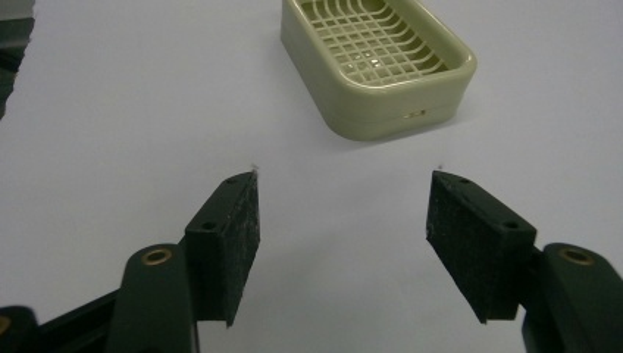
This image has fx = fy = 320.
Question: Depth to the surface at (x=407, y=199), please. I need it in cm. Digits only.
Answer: 15.4

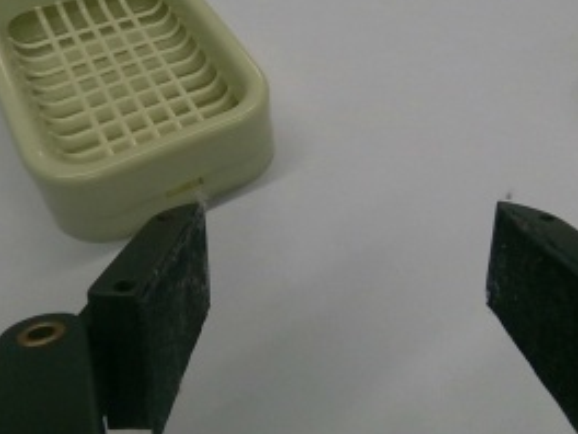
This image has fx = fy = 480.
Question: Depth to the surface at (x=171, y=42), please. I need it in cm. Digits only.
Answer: 20.4

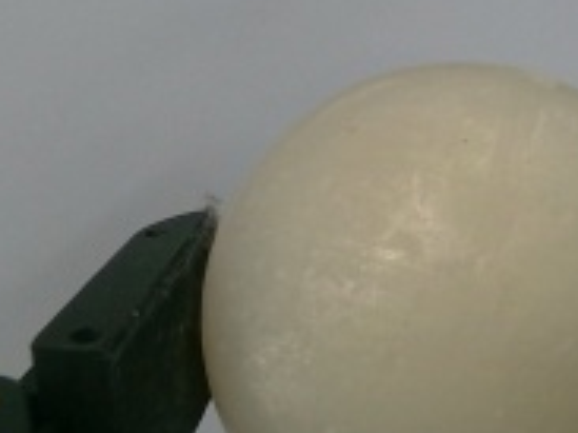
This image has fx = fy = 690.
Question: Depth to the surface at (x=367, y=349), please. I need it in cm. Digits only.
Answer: 7.2

